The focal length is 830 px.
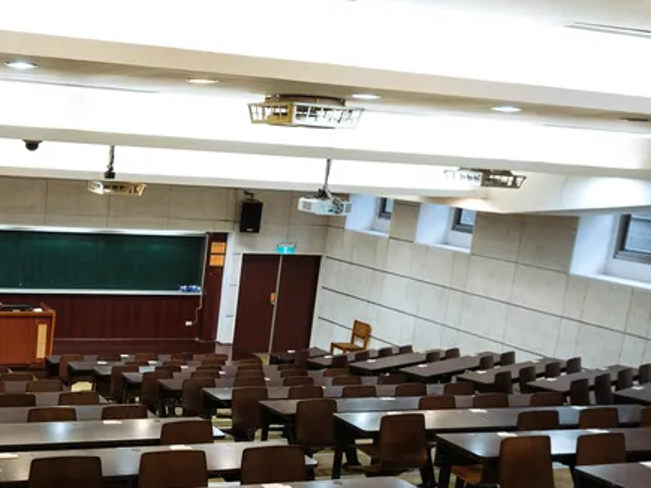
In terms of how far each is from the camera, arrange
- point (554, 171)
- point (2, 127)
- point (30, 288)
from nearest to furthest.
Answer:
1. point (2, 127)
2. point (554, 171)
3. point (30, 288)

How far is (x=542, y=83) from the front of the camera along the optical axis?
659 centimetres

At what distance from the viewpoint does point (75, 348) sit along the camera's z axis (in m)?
17.1

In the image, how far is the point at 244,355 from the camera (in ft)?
62.9

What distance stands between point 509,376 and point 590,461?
5.07 metres

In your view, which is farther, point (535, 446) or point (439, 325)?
point (439, 325)

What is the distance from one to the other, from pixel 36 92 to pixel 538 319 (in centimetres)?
1079

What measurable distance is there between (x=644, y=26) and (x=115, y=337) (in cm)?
1415

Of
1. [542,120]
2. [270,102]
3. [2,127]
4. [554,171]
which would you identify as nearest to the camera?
[270,102]

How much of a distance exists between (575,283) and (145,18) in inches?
466

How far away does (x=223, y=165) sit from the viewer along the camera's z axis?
13.7 metres

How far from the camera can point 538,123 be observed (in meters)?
10.4

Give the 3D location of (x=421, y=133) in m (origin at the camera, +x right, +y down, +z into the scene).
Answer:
(1.05, -1.34, 10.76)

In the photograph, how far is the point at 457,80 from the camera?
6.01 metres

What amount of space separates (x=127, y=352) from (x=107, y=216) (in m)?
2.97

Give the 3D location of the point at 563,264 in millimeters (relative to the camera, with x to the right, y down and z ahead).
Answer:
(3811, 337, 15804)

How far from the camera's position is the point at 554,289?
52.3ft

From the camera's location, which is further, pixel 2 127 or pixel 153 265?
pixel 153 265

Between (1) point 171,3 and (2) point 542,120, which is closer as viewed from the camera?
(1) point 171,3

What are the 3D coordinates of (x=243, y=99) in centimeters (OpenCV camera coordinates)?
(-85, -145, 839)

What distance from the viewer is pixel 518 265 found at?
652 inches

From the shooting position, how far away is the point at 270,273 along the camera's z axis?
20.0 metres

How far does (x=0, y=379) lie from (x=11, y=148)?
3.77m
